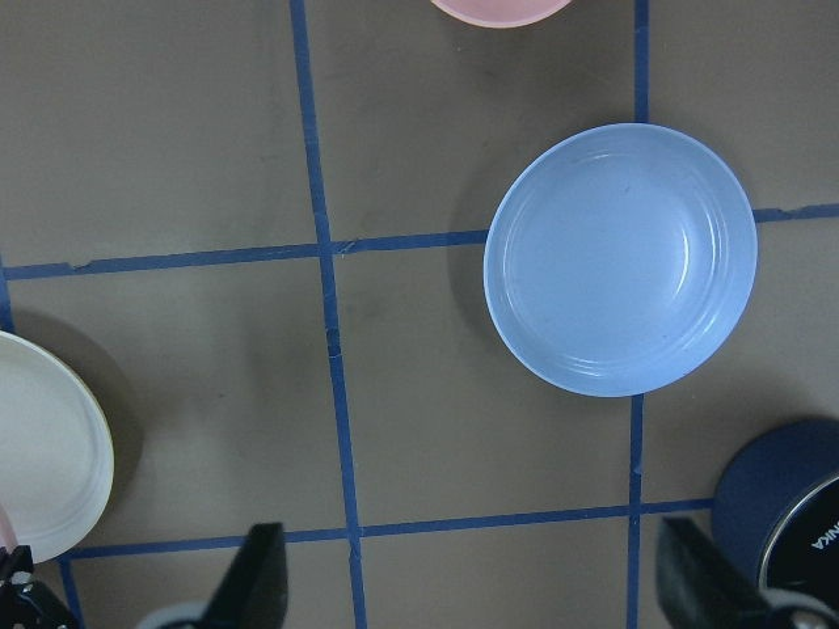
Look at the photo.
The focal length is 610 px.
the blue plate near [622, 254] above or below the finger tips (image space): above
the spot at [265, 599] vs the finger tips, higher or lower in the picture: lower
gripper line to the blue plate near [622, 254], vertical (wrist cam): up by 2.7 inches
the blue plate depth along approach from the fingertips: 12.3 inches
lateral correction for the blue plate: right
